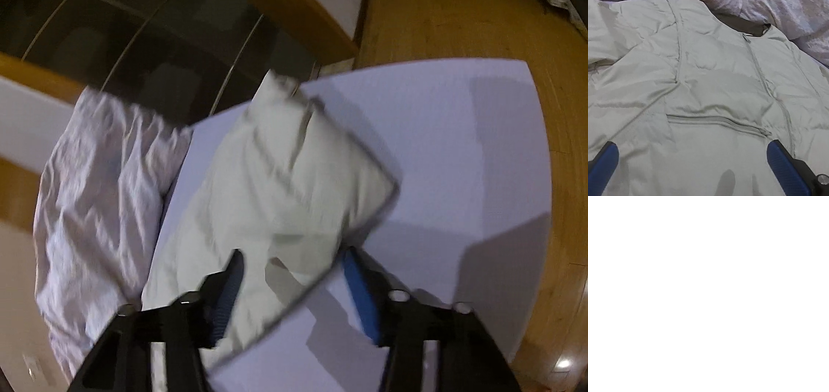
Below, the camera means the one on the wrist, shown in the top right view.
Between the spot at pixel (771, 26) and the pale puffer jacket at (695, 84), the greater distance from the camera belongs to the spot at pixel (771, 26).
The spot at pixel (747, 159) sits sixteen centimetres from the camera.
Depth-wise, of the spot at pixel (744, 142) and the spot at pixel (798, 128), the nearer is the spot at pixel (744, 142).
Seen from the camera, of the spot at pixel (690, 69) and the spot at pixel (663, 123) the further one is the spot at pixel (690, 69).
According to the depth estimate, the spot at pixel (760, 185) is fifteen centimetres from the camera.
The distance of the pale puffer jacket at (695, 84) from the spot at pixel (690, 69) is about four centimetres.
